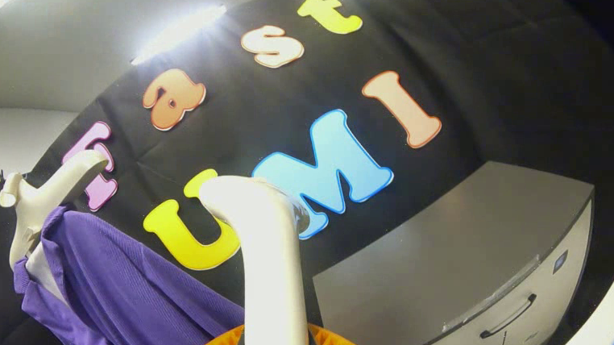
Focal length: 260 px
Operator: Please tell me the depth of the spot at pixel (333, 157) as seen from the camera. (Unit: centimeters)
Robot: 80.8 centimetres
Operator: Which of these two is further from the camera: the spot at pixel (205, 96), the spot at pixel (466, 276)?
Robot: the spot at pixel (205, 96)
Operator: Say how much deeper the spot at pixel (317, 50) sits than the purple garment located at (121, 298). (Unit: centimeters)
Robot: 59.7 centimetres
